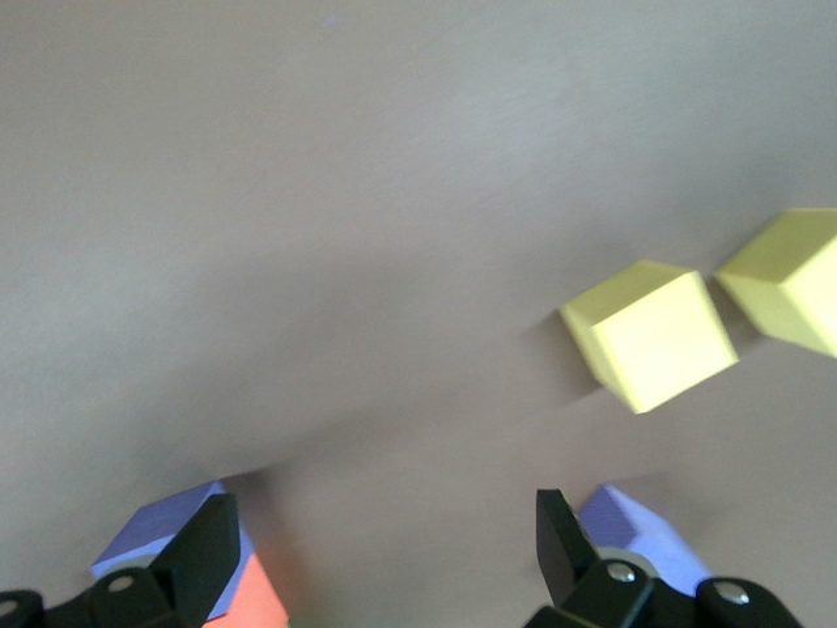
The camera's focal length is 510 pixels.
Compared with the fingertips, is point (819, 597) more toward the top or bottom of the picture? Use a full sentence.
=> Point (819, 597) is closer to the bottom edge than the fingertips.
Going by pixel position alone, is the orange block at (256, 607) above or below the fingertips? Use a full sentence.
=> In the picture, the orange block at (256, 607) is below the fingertips.
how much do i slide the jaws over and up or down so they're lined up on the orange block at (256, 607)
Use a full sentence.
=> Getting the TCP in line with the orange block at (256, 607) takes 0.100 m left and 0.159 m down.
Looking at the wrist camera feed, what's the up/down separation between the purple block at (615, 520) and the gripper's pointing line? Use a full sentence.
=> The TCP, moving up or down in the tool frame to center on the purple block at (615, 520), needs to go 0.093 m down.
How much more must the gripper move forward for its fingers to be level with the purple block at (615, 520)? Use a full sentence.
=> In the pointing direction, the distance still to close between the jaws and the purple block at (615, 520) is 0.156 m.
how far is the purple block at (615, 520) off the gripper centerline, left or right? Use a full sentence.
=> Taken left-right from the claw, the purple block at (615, 520) is located 0.140 m right.
